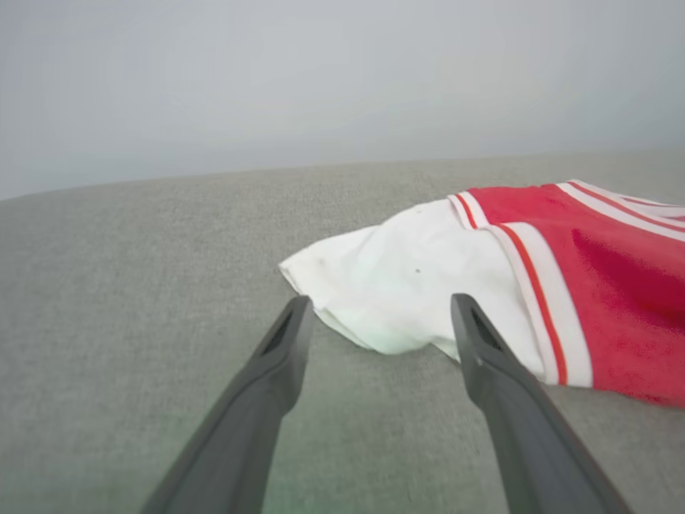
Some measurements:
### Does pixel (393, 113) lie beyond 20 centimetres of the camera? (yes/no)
yes

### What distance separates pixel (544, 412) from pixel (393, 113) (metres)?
0.378 metres

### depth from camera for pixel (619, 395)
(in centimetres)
14.6 centimetres

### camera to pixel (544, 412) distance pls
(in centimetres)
6.2 centimetres

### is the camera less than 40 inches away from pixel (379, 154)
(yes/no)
yes

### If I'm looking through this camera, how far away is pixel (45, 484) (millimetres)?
156 millimetres

